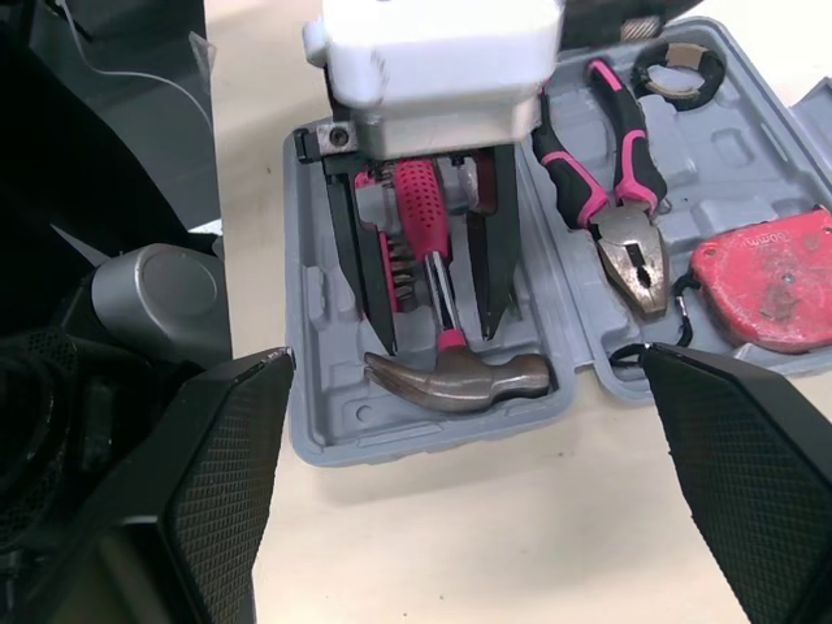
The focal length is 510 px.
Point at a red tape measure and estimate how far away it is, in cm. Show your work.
Position in the image: (768, 265)
Opposite edges: (756, 223), (790, 353)
Apparent span = sqrt((790 - 756)^2 + (353 - 223)^2) = 134 px
Physical span ≈ 5.5 cm
Distance from the camera = focal length * physical span / apparent span = 510 * 5.5 / 134 = 20.9 cm
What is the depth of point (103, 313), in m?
0.351
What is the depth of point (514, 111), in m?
0.123
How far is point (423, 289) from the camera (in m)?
0.241
